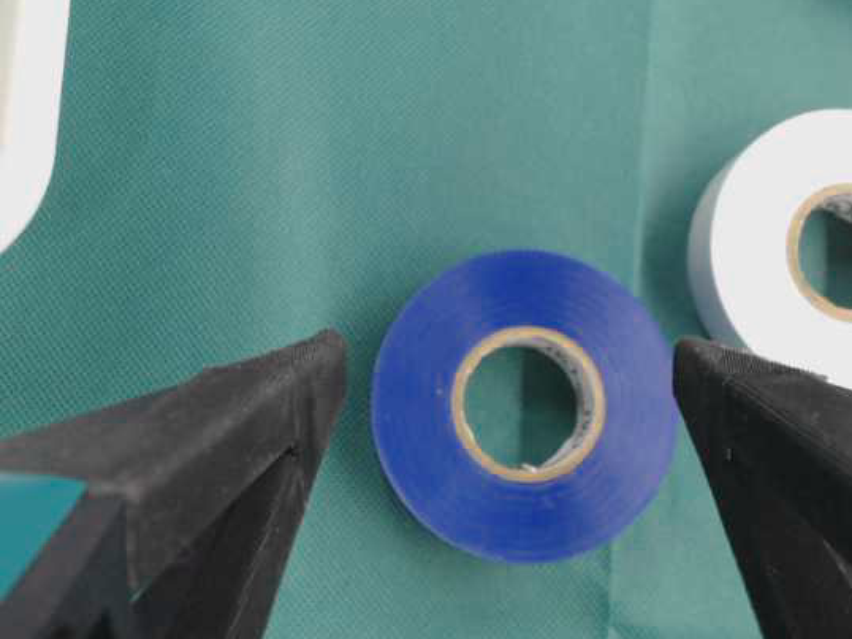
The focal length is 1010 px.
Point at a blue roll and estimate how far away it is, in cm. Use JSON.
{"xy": [555, 511], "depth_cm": 22.5}
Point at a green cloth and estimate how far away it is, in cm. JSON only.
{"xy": [304, 124], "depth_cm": 25.0}
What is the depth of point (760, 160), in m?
0.250
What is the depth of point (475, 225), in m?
0.254
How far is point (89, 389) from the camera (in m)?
0.231
